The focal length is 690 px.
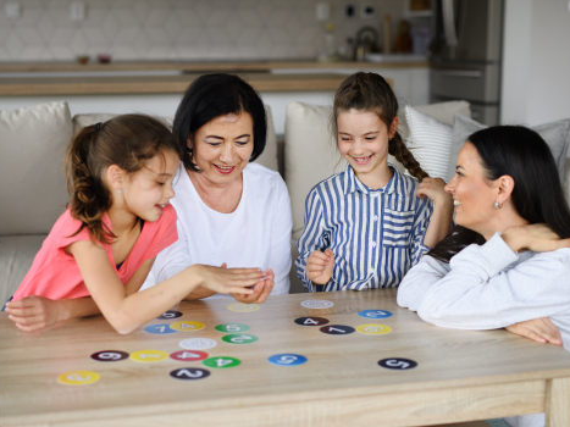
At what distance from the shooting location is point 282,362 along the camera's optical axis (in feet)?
3.64

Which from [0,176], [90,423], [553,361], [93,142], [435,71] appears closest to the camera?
[90,423]

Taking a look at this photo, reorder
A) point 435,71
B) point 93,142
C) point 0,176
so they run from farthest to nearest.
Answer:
point 435,71 > point 0,176 > point 93,142

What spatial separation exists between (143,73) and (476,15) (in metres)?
2.56

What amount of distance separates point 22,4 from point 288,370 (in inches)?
210

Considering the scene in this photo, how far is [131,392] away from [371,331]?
48 cm

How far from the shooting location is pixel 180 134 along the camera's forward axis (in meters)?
1.75

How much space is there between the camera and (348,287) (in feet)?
5.77

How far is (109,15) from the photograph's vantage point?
5742 mm

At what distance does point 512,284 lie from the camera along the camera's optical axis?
1309 millimetres

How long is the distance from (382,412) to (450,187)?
62cm

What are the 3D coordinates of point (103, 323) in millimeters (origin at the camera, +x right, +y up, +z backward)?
(-354, -215, -1328)

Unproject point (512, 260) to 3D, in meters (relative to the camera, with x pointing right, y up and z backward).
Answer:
(0.44, -0.09, -1.36)

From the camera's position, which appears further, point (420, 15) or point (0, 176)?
point (420, 15)

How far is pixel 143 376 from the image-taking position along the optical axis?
1052 millimetres

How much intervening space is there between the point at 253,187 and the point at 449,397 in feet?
3.43

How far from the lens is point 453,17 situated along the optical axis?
17.0ft

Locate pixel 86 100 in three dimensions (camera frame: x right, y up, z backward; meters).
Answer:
(-0.95, 0.54, -3.28)

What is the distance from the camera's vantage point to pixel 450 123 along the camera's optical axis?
120 inches

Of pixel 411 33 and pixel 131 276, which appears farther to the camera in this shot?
pixel 411 33

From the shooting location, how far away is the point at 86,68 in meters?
5.26

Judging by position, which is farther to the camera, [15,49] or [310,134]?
[15,49]

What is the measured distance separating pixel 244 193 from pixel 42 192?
1127 millimetres
